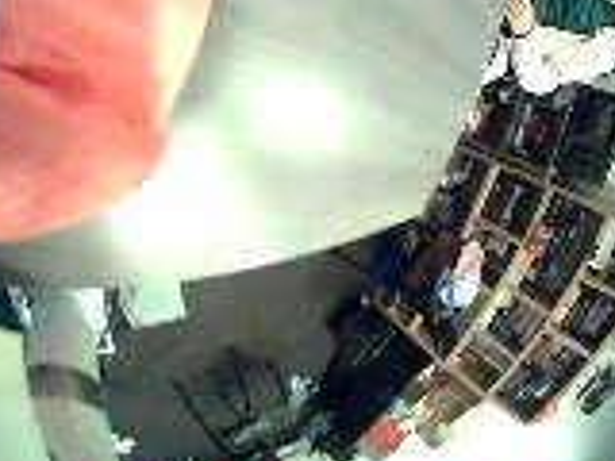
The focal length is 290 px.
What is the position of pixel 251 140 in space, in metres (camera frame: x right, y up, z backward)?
(-0.054, 0.082, -0.261)

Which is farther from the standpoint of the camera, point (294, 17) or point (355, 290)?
point (355, 290)

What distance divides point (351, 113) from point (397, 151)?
11.5 centimetres

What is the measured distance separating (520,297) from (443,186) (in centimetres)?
92.8

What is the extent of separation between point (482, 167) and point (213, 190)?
2107 mm

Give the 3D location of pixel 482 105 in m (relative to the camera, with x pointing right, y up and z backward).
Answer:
(1.195, 0.766, -1.612)

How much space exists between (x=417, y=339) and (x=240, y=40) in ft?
7.980

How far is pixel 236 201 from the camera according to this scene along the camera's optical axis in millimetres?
293

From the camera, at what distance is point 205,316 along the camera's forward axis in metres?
1.580

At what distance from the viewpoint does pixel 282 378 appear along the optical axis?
2428 mm

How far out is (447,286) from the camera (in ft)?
4.449

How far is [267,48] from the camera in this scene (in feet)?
0.694

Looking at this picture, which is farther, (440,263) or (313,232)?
(440,263)

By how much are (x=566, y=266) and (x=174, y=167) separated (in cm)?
214.0

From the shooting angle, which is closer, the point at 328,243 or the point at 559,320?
the point at 328,243

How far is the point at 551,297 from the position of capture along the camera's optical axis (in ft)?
5.102

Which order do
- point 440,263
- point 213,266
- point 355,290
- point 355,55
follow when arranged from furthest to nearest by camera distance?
point 355,290 > point 440,263 > point 213,266 > point 355,55

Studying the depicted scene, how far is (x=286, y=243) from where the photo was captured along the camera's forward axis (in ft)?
1.211

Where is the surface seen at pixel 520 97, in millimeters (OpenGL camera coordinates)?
(1329, 714, -1366)

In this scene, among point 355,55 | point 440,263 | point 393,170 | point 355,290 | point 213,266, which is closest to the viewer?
point 355,55

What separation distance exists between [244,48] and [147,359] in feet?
6.099

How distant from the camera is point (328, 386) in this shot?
2.774m

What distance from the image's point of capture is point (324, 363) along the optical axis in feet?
9.067
